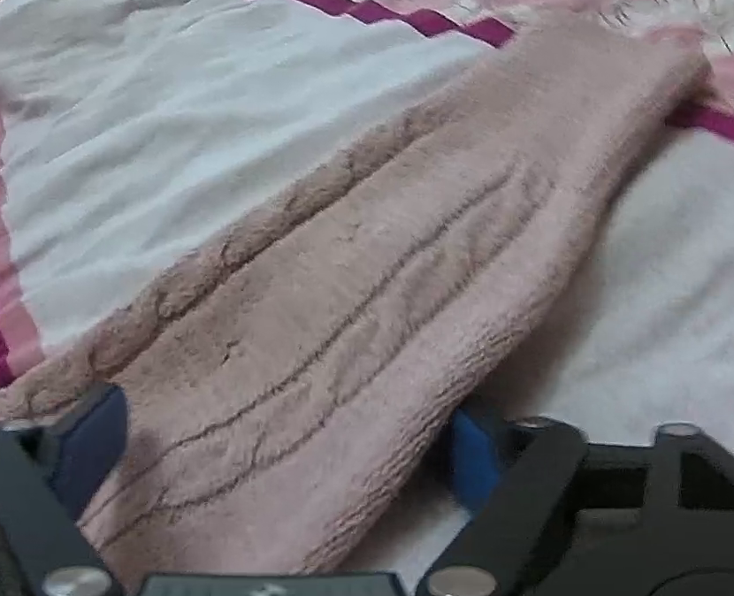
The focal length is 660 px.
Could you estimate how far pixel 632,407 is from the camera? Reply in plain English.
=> 12.7 cm from the camera.
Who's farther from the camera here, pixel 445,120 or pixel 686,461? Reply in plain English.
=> My answer is pixel 445,120.
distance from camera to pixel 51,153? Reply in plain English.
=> Around 29.5 cm.
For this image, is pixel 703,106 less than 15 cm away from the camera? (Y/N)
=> N.
